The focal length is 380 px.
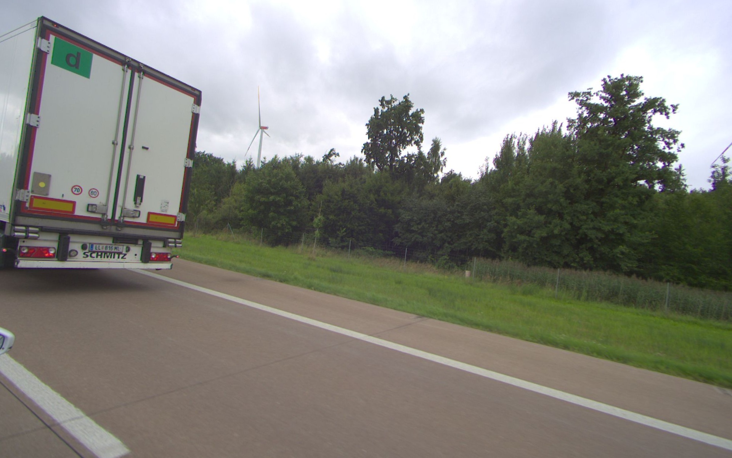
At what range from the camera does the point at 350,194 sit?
3932 centimetres

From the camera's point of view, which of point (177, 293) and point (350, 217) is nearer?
point (177, 293)

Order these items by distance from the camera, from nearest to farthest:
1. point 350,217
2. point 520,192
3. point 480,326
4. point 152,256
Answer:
point 152,256
point 480,326
point 520,192
point 350,217

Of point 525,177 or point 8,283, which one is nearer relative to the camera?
point 8,283

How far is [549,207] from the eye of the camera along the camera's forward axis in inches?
1219

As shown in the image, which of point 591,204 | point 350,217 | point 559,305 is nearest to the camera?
point 559,305

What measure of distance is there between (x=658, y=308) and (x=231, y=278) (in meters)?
21.1

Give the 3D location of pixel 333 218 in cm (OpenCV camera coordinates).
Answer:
(-345, -207, 3799)

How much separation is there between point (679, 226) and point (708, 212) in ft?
7.00

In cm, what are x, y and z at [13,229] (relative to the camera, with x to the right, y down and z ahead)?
(-496, -13, 526)

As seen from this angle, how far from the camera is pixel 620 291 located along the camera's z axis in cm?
2344

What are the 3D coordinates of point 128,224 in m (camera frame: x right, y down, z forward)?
(-3.58, -0.21, 5.63)

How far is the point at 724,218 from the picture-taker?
1224 inches

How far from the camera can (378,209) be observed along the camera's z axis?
40.7m

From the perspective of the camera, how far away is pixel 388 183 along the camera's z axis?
1664 inches

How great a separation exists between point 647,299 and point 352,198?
25838mm

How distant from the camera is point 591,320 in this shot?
1527cm

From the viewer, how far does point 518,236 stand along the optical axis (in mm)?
30779

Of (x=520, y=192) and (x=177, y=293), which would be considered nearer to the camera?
(x=177, y=293)

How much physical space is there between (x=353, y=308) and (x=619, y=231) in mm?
27834

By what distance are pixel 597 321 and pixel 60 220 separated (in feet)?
54.7

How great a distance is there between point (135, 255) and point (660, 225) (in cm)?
4169

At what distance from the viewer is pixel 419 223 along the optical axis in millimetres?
39048
